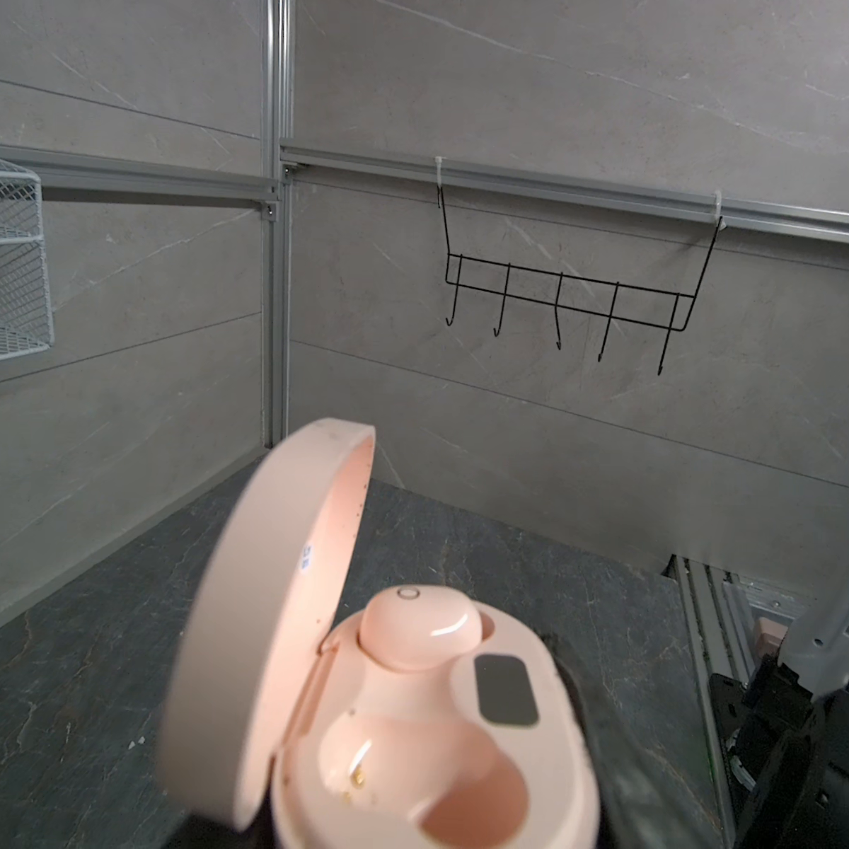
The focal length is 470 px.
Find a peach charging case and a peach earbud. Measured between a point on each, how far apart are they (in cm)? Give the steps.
Peach charging case: at (434, 755), depth ≈ 6.4 cm
Peach earbud: at (419, 623), depth ≈ 8.1 cm
Offset in the image plane ≈ 1.0 cm
Depth offset = 8.1 - 6.4 = 1.7 cm
Total distance = sqrt(offset in the image plane^2 + depth offset^2) = sqrt(1.0^2 + 1.7^2) = 2.0 cm
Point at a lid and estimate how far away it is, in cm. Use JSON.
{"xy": [268, 593], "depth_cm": 5.7}
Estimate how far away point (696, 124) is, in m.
0.586
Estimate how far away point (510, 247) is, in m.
0.692
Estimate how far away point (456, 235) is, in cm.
71.3
